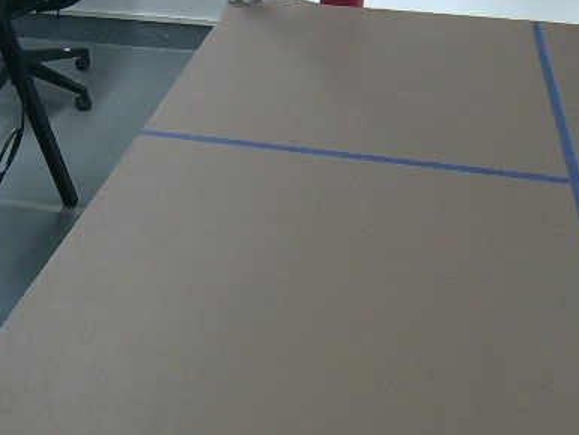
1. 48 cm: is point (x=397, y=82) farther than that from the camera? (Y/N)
Y.
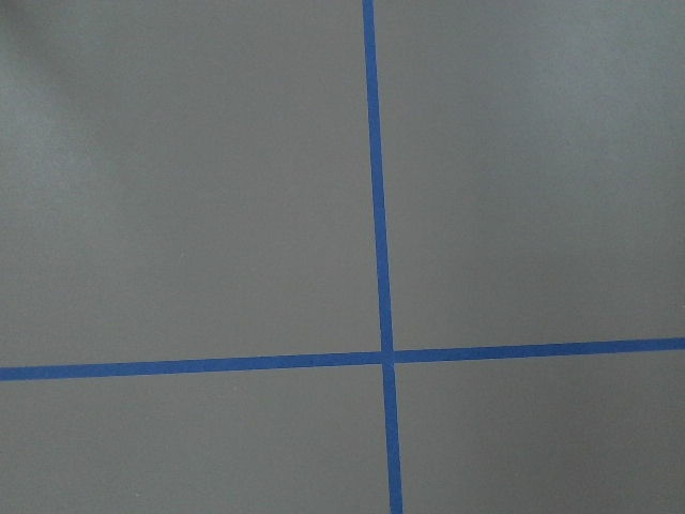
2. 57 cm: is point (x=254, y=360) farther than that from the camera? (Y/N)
N.
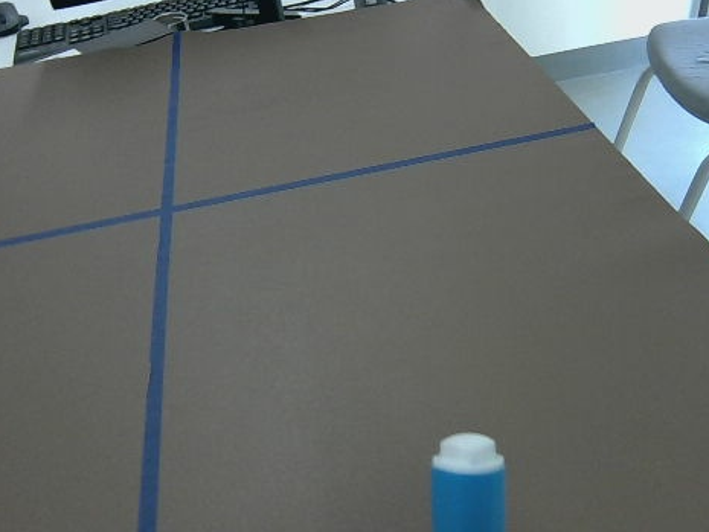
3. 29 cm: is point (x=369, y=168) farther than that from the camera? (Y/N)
Y.
